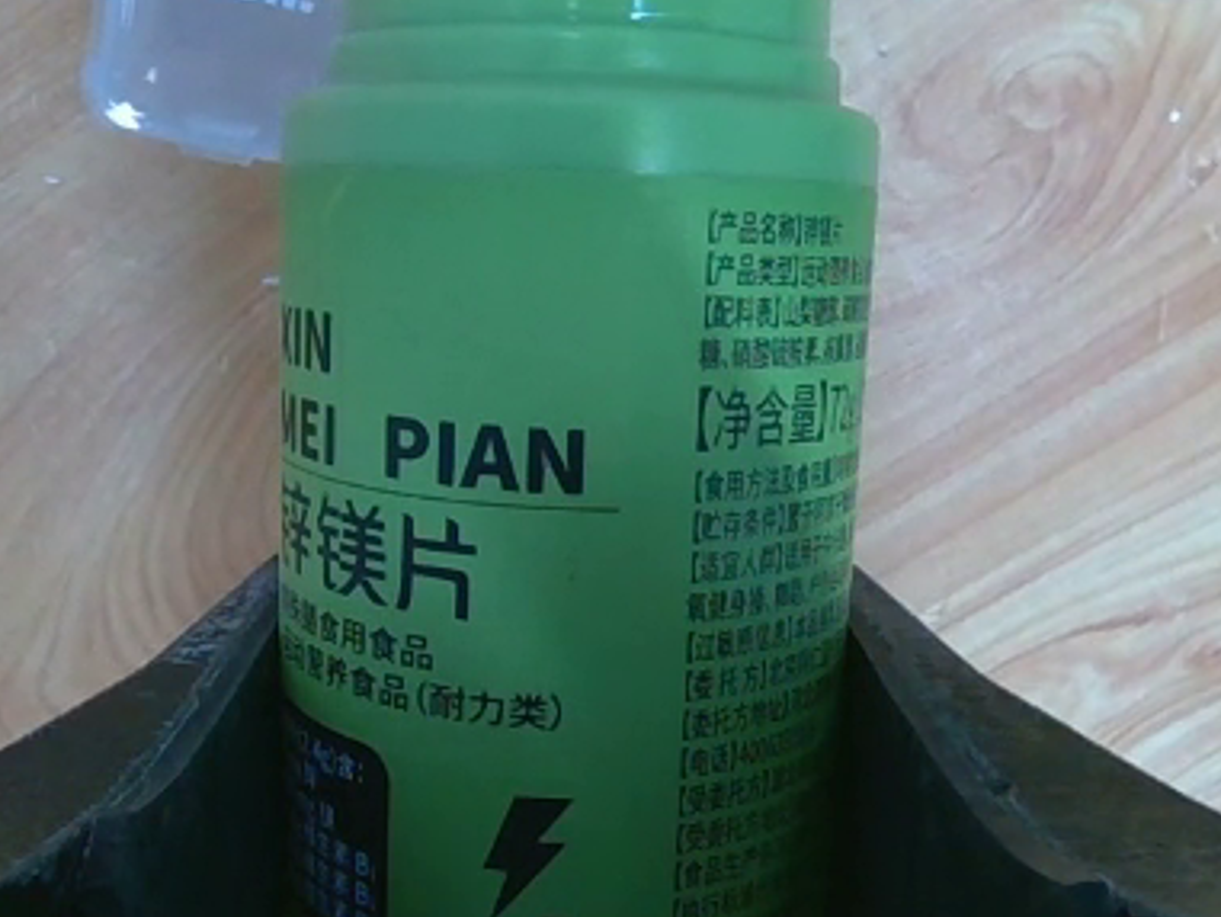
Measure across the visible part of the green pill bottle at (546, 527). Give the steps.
Actual size: about 4.4 cm
Edge pixels: (283, 521), (850, 535)
Size in the image = sqrt((850 - 283)^2 + (535 - 521)^2) = 567 px
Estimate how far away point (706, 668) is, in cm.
10.1
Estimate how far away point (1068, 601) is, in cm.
21.0
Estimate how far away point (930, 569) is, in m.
0.206
